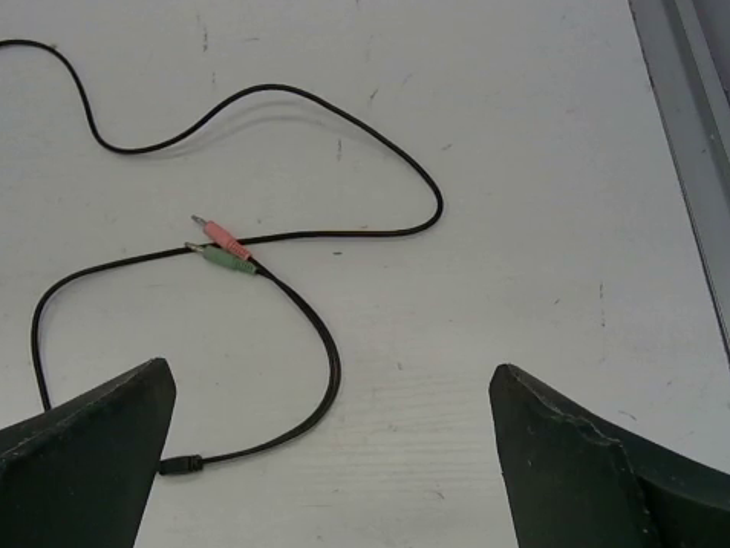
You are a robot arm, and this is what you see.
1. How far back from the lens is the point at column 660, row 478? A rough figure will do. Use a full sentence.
The estimated depth of the point at column 660, row 478 from the camera is 3 inches.
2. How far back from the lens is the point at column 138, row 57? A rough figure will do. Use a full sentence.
The estimated depth of the point at column 138, row 57 from the camera is 16 inches.
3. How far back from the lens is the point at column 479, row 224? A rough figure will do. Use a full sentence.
The estimated depth of the point at column 479, row 224 from the camera is 13 inches.
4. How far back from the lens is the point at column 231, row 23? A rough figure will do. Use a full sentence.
The estimated depth of the point at column 231, row 23 from the camera is 16 inches.
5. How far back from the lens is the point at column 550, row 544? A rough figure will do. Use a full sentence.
The estimated depth of the point at column 550, row 544 from the camera is 4 inches.
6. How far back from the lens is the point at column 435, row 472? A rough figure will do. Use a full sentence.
The estimated depth of the point at column 435, row 472 from the camera is 11 inches.
